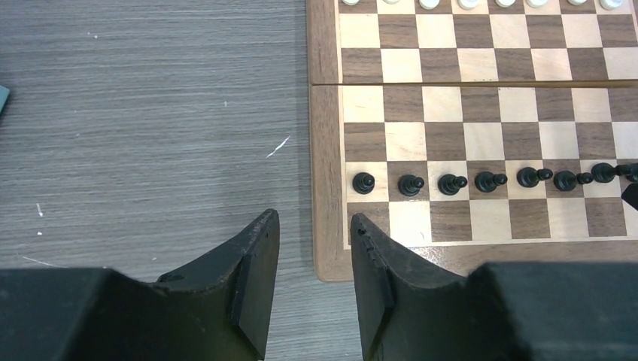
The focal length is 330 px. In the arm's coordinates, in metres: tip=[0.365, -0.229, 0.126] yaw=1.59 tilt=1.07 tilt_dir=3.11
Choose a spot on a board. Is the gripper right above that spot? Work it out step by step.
Board: pixel (393, 131)
Going straight down, the gripper lands at: (303, 231)
Offset right in the image ≈ 0.064 m
Offset up in the image ≈ 0.072 m
Image right, in the arm's axes = (cos(yaw), sin(yaw)) = (cos(1.59), sin(1.59)) = (-0.019, 1.000)
Image up, in the arm's axes = (-sin(yaw), cos(yaw)) = (-1.000, -0.019)
Move = offset right · image right + offset up · image up = 0.064 · (-0.019, 1.000) + 0.072 · (-1.000, -0.019) = (-0.073, 0.063) m
Target = tip + move = (0.365, -0.229) + (-0.073, 0.063) = (0.292, -0.166) m
Length of the move = √((-0.073)² + 0.063²) = 0.096 m
Lined up (within 0.02 m)? 0.096 ≥ 0.02, so no
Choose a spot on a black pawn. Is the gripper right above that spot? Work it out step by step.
Black pawn: pixel (411, 183)
Going straight down, the gripper lands at: (303, 231)
Offset right in the image ≈ 0.071 m
Offset up in the image ≈ 0.030 m
Image right, in the arm's axes = (cos(yaw), sin(yaw)) = (cos(1.59), sin(1.59)) = (-0.019, 1.000)
Image up, in the arm's axes = (-sin(yaw), cos(yaw)) = (-1.000, -0.019)
Move = offset right · image right + offset up · image up = 0.071 · (-0.019, 1.000) + 0.030 · (-1.000, -0.019) = (-0.031, 0.070) m
Target = tip + move = (0.365, -0.229) + (-0.031, 0.070) = (0.334, -0.159) m
Length of the move = √((-0.031)² + 0.070²) = 0.077 m
Lined up (within 0.02 m)? 0.077 ≥ 0.02, so no
